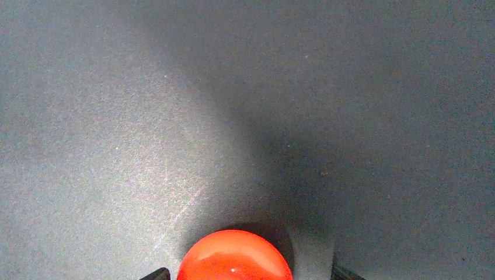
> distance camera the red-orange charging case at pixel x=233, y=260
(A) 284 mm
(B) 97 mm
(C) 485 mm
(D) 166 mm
B
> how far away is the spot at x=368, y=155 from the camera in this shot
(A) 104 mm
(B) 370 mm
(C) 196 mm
A
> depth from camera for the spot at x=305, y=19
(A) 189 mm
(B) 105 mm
B
